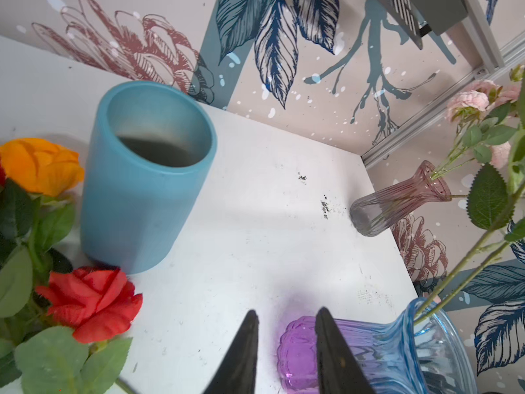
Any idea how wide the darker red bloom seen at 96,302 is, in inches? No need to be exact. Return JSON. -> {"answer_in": 3}
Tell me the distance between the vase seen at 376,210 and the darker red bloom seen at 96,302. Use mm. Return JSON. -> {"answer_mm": 547}
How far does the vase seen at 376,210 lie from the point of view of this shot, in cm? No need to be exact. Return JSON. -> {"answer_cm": 57}
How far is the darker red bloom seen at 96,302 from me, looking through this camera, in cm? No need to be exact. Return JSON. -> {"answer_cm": 21}
